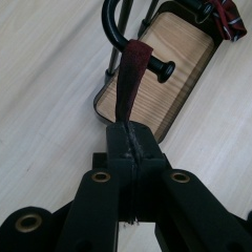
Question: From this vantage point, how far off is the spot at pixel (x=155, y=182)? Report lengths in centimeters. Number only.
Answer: 8.5

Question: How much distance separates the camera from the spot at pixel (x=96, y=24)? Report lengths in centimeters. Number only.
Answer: 34.0

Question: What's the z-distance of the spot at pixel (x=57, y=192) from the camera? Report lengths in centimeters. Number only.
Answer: 28.1

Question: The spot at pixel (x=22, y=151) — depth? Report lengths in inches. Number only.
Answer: 11.3

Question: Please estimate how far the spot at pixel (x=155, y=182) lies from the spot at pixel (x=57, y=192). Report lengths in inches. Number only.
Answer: 9.0

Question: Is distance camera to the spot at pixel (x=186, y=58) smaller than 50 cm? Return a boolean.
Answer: true

